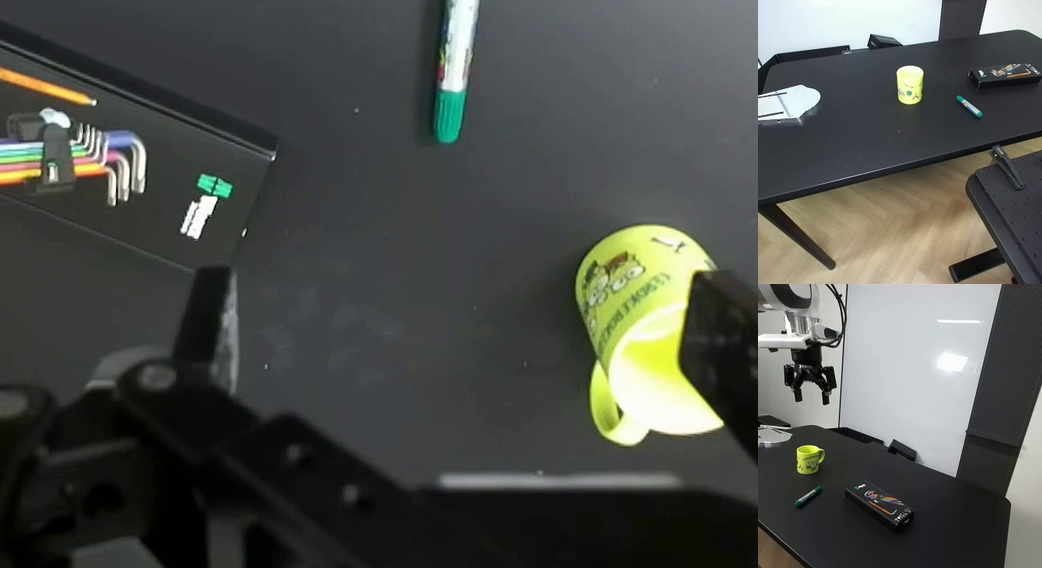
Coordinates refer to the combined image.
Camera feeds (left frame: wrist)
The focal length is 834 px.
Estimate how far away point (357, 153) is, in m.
0.519
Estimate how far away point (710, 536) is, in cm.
8.8
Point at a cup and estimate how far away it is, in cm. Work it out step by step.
Position in the image: (621, 287)
Opposite edges: (642, 224), (652, 432)
Span in pixels = sqrt((652 - 642)^2 + (432 - 224)^2) = 208 px
Physical span: about 12.4 cm
Distance from the camera = focal length * physical span / span in pixels = 834 * 12.4 / 208 = 49.7 cm
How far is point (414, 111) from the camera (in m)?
0.506
